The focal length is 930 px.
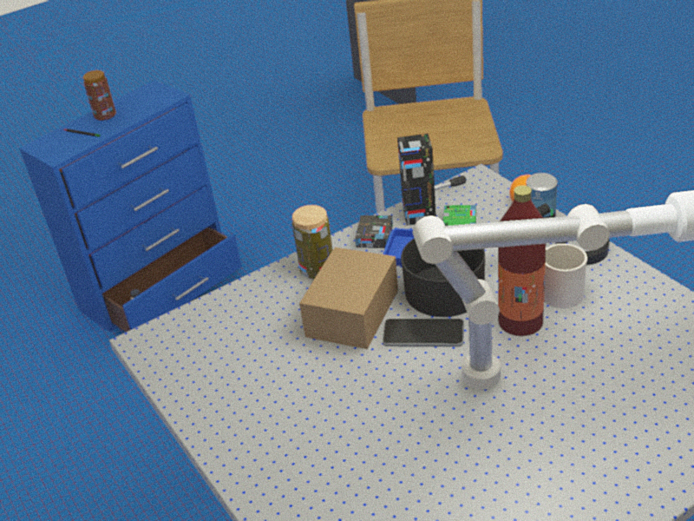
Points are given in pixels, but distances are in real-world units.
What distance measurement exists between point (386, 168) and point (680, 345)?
1.409 meters

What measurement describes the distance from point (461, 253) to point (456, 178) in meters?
0.325

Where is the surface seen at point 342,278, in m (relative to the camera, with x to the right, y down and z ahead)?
(-0.010, 0.036, 1.853)

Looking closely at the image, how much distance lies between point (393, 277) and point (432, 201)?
0.272m

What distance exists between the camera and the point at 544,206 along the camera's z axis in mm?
1920

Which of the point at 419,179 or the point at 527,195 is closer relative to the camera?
the point at 527,195

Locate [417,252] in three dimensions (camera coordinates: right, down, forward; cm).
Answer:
(14.9, -1.7, 195.0)

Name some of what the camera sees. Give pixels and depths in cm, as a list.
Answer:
- mug [565, 282]: 181.0 cm
- phone [423, 333]: 182.4 cm

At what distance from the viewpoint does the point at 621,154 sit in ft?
12.249

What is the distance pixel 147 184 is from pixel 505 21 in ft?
8.294

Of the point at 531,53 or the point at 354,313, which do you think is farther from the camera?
the point at 531,53

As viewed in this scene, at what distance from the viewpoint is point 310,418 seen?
5.533ft

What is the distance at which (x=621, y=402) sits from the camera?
1641mm

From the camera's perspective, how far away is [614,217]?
154.6 cm

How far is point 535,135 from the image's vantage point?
3911 mm

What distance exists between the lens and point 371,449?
5.300 ft

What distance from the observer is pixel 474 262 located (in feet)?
6.360

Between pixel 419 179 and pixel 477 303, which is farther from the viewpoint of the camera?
pixel 419 179
